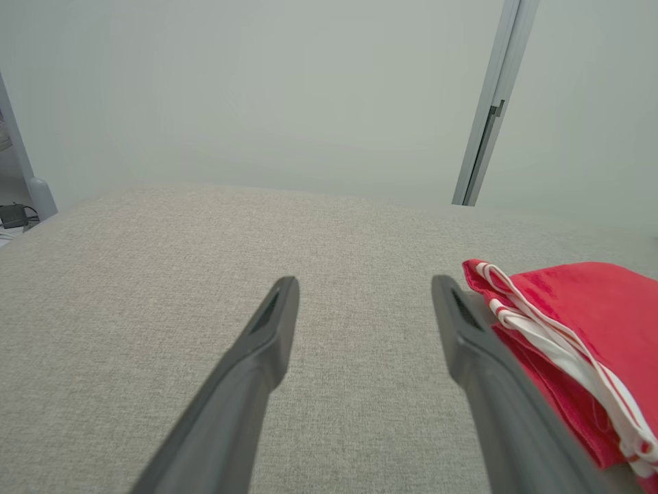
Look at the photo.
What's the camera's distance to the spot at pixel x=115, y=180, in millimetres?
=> The camera is 833 millimetres from the spot at pixel x=115, y=180.
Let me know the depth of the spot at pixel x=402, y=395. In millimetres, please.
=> 205 millimetres from the camera.
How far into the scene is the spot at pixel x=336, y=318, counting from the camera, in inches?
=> Estimated at 10.2 inches.
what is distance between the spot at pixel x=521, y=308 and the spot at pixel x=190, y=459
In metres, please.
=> About 0.232 metres, straight-line.
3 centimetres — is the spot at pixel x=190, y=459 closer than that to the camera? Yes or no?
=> no
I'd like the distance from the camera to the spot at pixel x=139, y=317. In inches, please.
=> The spot at pixel x=139, y=317 sits about 10.2 inches away.
